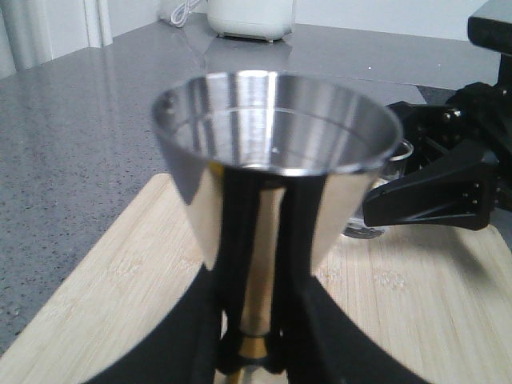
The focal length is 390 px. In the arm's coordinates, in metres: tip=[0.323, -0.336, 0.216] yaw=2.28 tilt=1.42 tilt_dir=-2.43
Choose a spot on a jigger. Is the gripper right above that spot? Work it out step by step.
Jigger: at (274, 155)
Going straight down, the gripper lands at: (255, 288)
Offset right in the image ≈ 0.003 m
Offset up in the image ≈ -0.003 m
Image right, in the arm's axes = (cos(yaw), sin(yaw)) = (cos(2.28), sin(2.28)) = (-0.651, 0.759)
Image up, in the arm's axes = (-sin(yaw), cos(yaw)) = (-0.759, -0.651)
Move = offset right × image right + offset up × image up = 0.003 × (-0.651, 0.759) + (-0.003) × (-0.759, -0.651) = (0.000, 0.004) m
New position = tip + move = (0.323, -0.336) + (0.000, 0.004) = (0.323, -0.332) m
Distance to move = √(0.000² + 0.004²) = 0.004 m
Lined up (within 0.02 m)? 0.004 < 0.02, so yes
